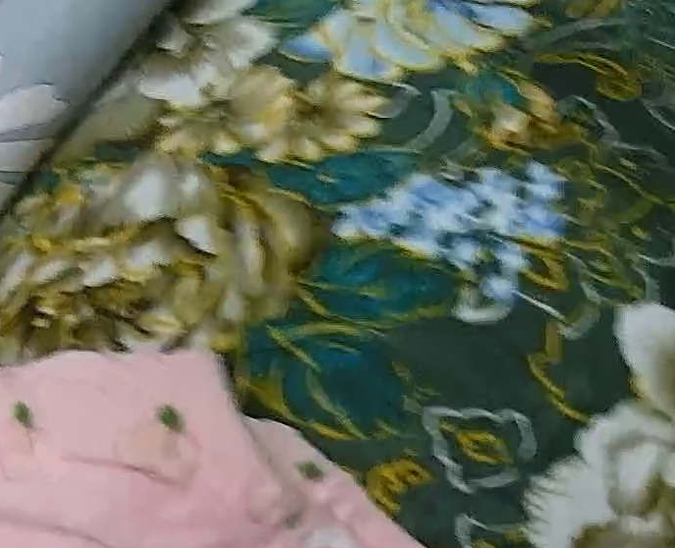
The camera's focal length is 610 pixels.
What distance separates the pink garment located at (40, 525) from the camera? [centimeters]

25.5

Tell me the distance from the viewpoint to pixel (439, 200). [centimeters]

33.6

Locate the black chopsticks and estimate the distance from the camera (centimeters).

not in the image

